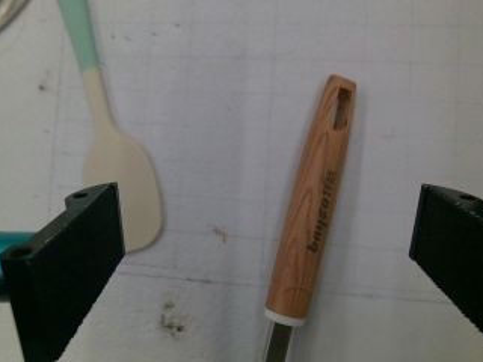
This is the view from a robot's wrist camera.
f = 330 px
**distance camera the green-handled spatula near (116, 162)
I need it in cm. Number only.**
18.7

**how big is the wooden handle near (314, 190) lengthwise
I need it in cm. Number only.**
12.0

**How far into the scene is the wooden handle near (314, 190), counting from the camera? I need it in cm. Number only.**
15.5

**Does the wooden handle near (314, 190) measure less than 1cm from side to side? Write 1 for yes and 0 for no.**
0

